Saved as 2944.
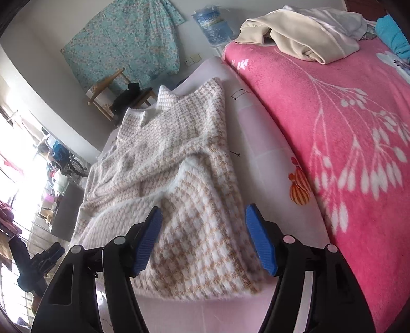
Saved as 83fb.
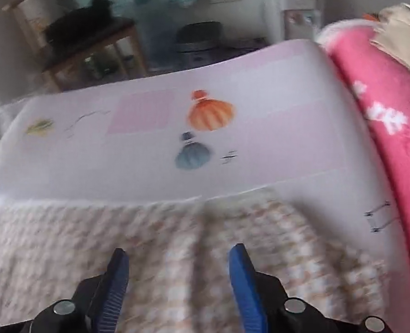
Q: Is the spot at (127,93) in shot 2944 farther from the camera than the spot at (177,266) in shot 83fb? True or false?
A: True
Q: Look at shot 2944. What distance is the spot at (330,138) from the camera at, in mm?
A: 133 mm
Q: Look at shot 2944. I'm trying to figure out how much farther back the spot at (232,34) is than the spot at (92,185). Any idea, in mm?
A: 737 mm
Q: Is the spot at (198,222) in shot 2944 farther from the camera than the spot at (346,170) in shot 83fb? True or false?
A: False
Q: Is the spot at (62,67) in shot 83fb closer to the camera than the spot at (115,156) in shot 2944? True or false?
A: False
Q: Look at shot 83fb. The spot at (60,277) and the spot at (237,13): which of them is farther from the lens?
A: The spot at (237,13)
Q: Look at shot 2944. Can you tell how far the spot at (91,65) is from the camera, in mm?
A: 1167 mm
